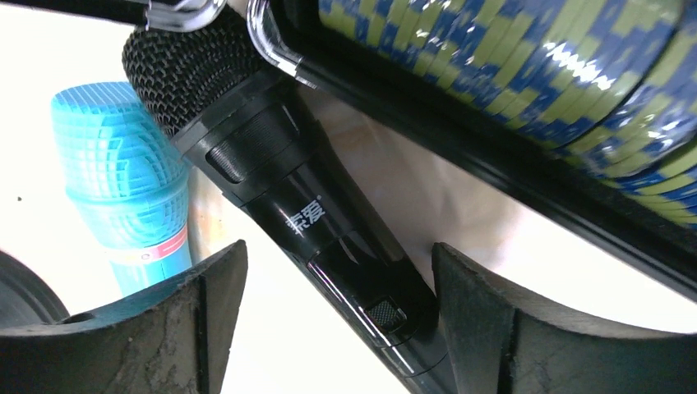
Q1. How far is the black microphone @ <305, 215> from the end effector fingertips (metres)?
A1. 0.042 m

